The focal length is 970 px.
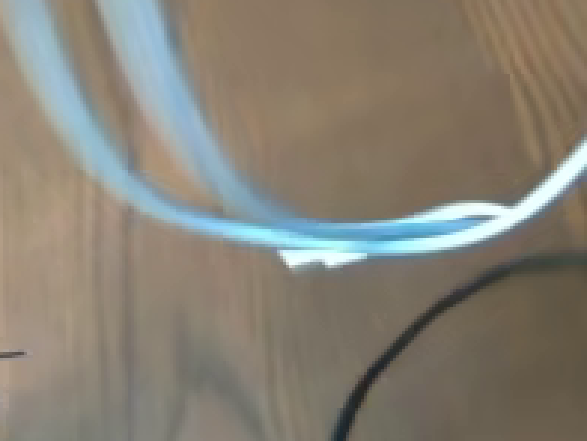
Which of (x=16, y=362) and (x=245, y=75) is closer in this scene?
(x=16, y=362)

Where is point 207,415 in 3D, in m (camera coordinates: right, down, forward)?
(-0.046, 0.103, 0.529)

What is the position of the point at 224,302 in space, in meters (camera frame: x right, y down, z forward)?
(-0.039, 0.046, 0.563)

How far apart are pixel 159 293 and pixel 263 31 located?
8.04 inches

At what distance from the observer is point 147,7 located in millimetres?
714

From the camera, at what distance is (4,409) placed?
0.568 metres

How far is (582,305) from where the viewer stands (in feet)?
1.639

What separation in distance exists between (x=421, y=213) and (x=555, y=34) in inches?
5.83

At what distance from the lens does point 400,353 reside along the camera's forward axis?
20.27 inches

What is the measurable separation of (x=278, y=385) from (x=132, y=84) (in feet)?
0.846

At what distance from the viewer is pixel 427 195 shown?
0.561m

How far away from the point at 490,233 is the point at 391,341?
81 millimetres

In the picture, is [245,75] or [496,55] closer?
[496,55]

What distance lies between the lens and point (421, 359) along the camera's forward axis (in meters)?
0.509

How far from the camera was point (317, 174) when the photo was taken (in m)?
0.590

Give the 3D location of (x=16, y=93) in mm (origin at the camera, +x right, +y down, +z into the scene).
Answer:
(-202, -93, 706)

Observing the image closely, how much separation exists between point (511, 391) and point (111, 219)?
27.3 cm

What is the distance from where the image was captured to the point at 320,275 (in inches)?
21.79

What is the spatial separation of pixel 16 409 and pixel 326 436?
18.5cm

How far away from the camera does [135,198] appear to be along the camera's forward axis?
622mm
